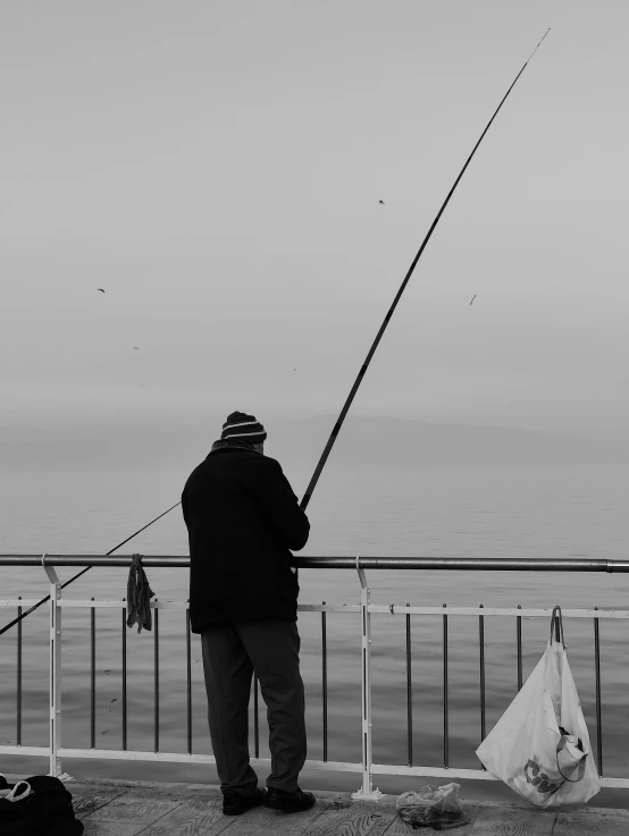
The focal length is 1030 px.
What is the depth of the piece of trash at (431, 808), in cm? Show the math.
Opposite edges: (397, 814), (462, 804)
True size ≈ 25.5 cm
Size in pixels = √((462 − 397)² + (814 − 804)²) = 66 px
Depth = focal length × true size ÷ size in pixels = 1030 × 25.5 ÷ 66 = 398.0 cm
